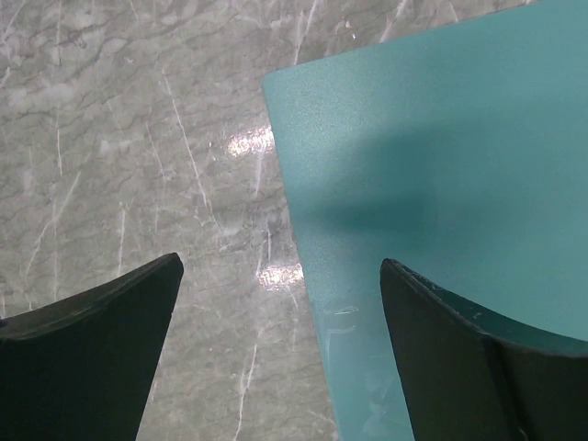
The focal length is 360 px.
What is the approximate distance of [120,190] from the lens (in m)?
0.243

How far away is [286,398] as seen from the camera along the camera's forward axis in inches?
10.15

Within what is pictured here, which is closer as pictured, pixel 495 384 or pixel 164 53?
pixel 495 384

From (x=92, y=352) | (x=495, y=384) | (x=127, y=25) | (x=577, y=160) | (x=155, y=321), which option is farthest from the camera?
(x=127, y=25)

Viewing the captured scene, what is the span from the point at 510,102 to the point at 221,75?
0.167m

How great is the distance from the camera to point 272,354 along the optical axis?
0.827 ft

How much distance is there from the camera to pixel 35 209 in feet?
0.840

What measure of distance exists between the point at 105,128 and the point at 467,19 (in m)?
0.228

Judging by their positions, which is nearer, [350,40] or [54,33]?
[350,40]

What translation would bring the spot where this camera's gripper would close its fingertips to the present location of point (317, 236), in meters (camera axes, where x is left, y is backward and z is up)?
(-0.022, -0.081, 0.009)

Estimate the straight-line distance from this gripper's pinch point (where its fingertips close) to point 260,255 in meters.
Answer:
0.090

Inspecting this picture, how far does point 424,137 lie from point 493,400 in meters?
0.170

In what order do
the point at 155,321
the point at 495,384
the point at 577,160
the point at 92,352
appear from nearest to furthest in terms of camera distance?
the point at 495,384 < the point at 92,352 < the point at 155,321 < the point at 577,160

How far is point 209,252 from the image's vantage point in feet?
0.797

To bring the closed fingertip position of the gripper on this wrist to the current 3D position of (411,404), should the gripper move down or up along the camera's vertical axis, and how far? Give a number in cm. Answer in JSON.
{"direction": "down", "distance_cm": 3.8}

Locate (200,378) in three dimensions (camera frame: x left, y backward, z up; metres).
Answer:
(0.068, -0.265, -0.115)

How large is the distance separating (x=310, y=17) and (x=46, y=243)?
0.239 m

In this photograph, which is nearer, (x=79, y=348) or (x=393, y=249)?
(x=79, y=348)

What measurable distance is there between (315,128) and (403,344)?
5.53 inches

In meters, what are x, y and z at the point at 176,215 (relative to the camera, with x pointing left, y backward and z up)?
(0.078, -0.241, 0.005)

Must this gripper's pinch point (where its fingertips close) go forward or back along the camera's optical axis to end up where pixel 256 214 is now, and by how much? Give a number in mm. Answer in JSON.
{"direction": "forward", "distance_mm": 84}

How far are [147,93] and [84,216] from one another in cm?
9.8

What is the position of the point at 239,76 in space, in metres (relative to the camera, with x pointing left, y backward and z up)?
(0.032, -0.217, 0.088)

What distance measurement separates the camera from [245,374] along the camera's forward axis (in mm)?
258

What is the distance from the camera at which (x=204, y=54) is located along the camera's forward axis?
21.7 cm

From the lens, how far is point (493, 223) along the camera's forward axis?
212mm

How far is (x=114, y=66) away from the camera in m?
0.227
